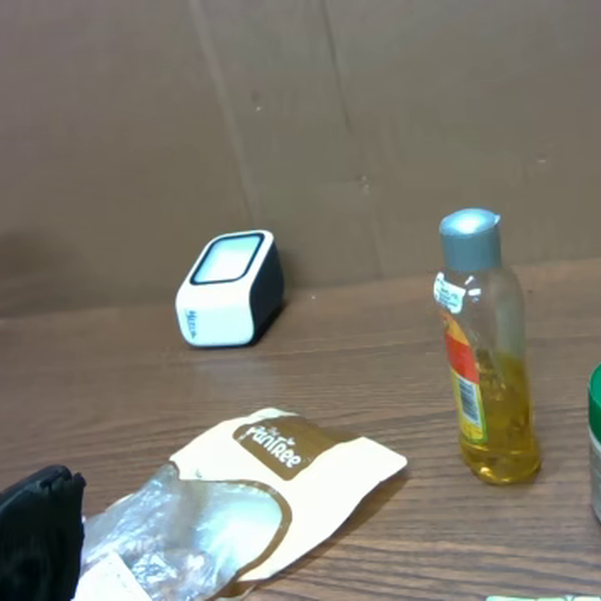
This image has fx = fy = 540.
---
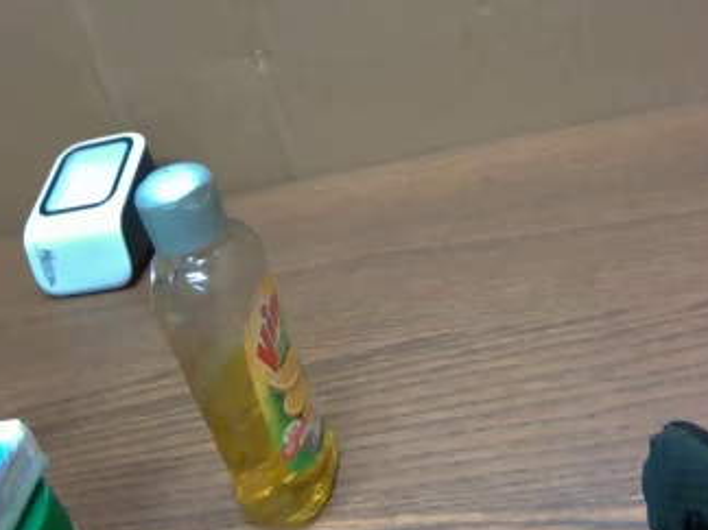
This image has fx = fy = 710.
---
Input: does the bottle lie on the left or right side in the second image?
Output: left
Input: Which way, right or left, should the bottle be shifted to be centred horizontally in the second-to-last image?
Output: left
